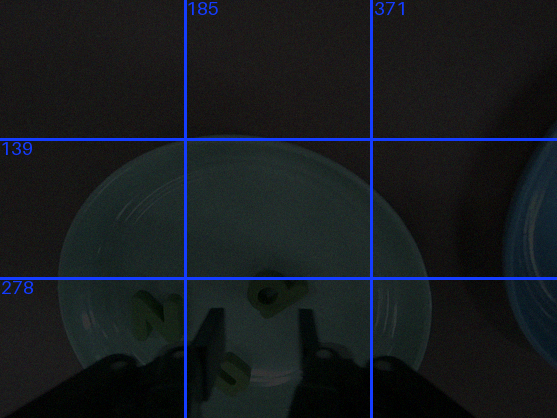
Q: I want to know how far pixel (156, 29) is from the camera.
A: Around 16 centimetres
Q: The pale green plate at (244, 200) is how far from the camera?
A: Around 18 centimetres
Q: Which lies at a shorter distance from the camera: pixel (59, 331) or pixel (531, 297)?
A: Pixel (531, 297)
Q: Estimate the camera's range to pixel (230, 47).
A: Around 16 centimetres
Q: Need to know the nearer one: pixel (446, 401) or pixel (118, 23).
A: Pixel (446, 401)
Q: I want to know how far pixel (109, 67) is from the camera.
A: Around 17 centimetres
